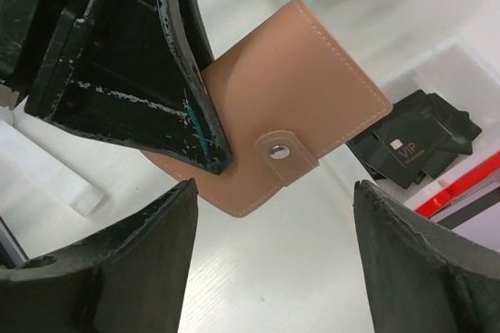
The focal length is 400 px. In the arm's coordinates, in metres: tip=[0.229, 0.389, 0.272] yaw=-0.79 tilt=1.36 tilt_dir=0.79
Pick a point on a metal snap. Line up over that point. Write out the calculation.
Metal snap: at (280, 151)
Spot straight below the gripper: (282, 281)
Offset right in the image ≈ 0.002 m
Offset up in the image ≈ 0.029 m
Image right, in the arm's axes = (cos(yaw), sin(yaw)) = (cos(-0.79), sin(-0.79)) = (0.704, -0.710)
Image up, in the arm's axes = (-sin(yaw), cos(yaw)) = (0.710, 0.704)
Move = offset right × image right + offset up × image up = 0.002 × (0.704, -0.710) + 0.029 × (0.710, 0.704) = (0.022, 0.019) m
New position = tip + move = (0.229, 0.389) + (0.022, 0.019) = (0.251, 0.408) m
Length of the move = √(0.022² + 0.019²) = 0.029 m
Lined up already (within 0.02 m)? 0.029 ≥ 0.02, so no
